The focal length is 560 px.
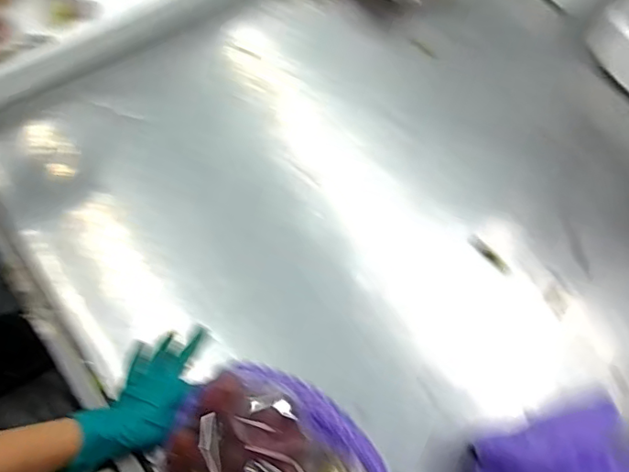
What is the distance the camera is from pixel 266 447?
0.455 meters

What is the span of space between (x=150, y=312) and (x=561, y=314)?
47.3 centimetres

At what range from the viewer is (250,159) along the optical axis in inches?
28.71

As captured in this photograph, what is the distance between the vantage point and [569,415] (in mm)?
569

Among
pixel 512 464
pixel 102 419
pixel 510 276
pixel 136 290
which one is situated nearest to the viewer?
pixel 102 419

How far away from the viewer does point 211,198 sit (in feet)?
2.285

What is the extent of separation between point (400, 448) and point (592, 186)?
0.415 m

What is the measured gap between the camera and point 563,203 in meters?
0.772

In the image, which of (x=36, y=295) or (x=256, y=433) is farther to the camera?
(x=36, y=295)

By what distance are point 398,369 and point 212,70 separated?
17.58 inches

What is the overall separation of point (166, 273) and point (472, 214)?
38.9 cm

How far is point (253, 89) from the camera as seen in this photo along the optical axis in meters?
0.761

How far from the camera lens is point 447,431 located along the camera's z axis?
603 millimetres

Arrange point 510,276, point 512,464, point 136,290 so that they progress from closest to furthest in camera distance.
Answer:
point 512,464, point 136,290, point 510,276

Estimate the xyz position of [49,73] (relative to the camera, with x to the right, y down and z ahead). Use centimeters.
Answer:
(-33.7, -20.4, 68.6)

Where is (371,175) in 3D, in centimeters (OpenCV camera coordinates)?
(6.5, -7.2, 75.5)

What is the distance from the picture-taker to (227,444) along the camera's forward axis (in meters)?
0.449

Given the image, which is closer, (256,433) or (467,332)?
(256,433)

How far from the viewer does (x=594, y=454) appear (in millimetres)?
513

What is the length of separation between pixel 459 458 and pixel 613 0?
0.642 meters

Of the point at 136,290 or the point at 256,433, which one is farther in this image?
the point at 136,290

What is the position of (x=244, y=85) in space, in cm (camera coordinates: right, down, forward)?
(-9.9, -19.3, 75.9)

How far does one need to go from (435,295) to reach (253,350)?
0.222m
